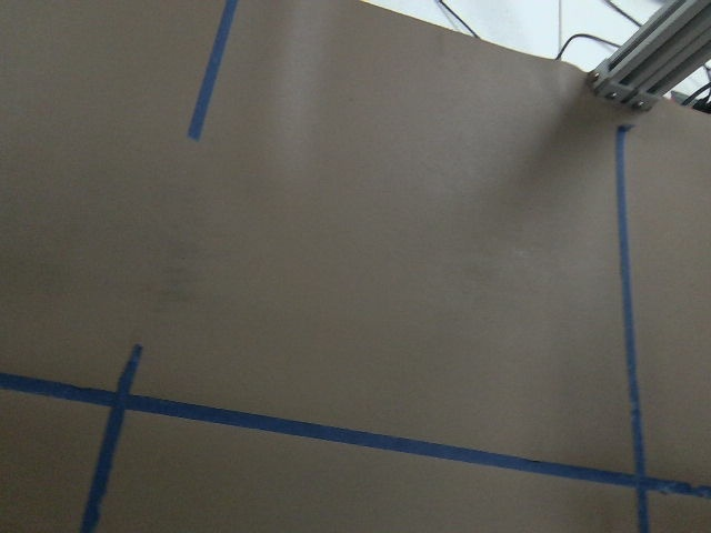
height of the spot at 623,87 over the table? 2.3 centimetres
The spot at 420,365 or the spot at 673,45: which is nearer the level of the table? the spot at 420,365
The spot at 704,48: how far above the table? 8.9 centimetres
